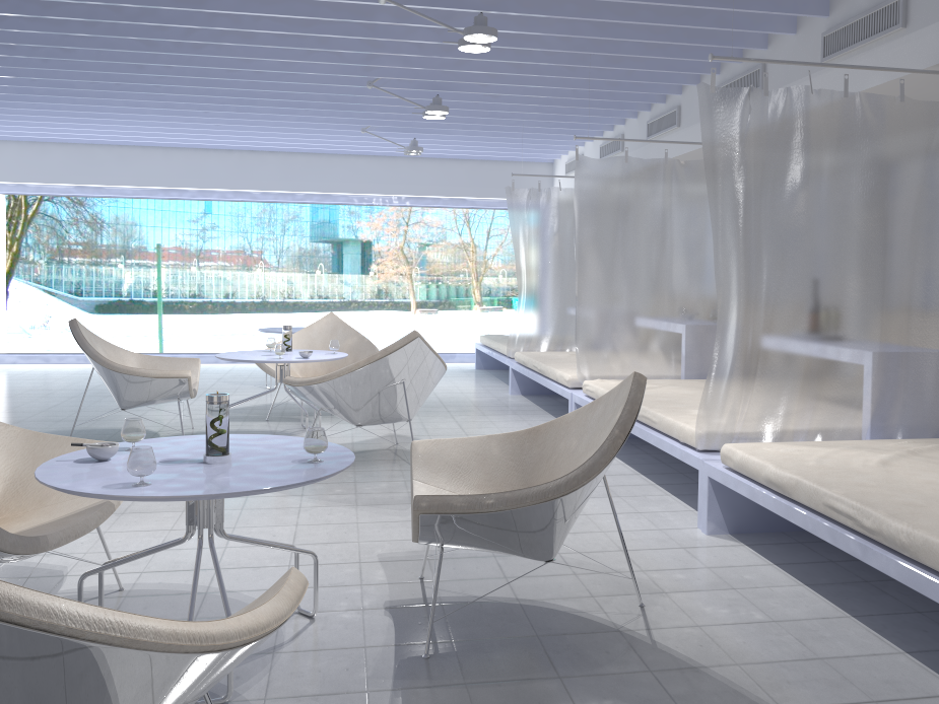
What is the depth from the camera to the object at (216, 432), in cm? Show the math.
Edge pixels: (218, 392), (216, 463)
Real size across the line of sight ≈ 19.4 cm
Size in the image = √((218 − 216)² + (463 − 392)²) = 71 px
Focal length ≈ 900 px
Distance = focal length × real size ÷ size in the image = 900 × 19.4 ÷ 71 = 245.9 cm
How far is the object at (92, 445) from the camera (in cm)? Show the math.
Edge pixels: (70, 444), (115, 444)
Real size across the line of sight ≈ 12.3 cm
Size in the image = 115 − 70 = 45 px
Distance = focal length × real size ÷ size in the image = 900 × 12.3 ÷ 45 = 246.0 cm
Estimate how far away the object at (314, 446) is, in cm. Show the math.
Edge pixels: (318, 425), (313, 462)
Real size across the line of sight ≈ 10.3 cm
Size in the image = √((318 − 313)² + (462 − 425)²) = 37 px
Distance = focal length × real size ÷ size in the image = 900 × 10.3 ÷ 37 = 250.5 cm
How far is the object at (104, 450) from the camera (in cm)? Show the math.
Edge pixels: (86, 449), (118, 449)
Real size across the line of sight ≈ 8.8 cm
Size in the image = 118 − 86 = 32 px
Distance = focal length × real size ÷ size in the image = 900 × 8.8 ÷ 32 = 247.5 cm
